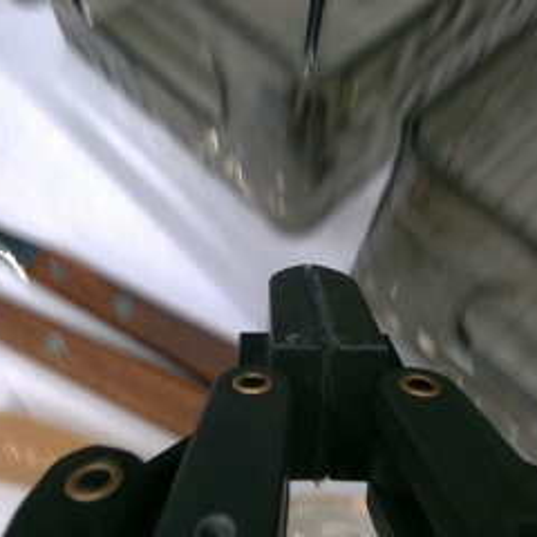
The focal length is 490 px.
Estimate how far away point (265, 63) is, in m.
0.115
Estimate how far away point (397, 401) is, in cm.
6.5
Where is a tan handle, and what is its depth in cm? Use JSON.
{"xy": [168, 399], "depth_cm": 13.9}
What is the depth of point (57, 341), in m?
0.148
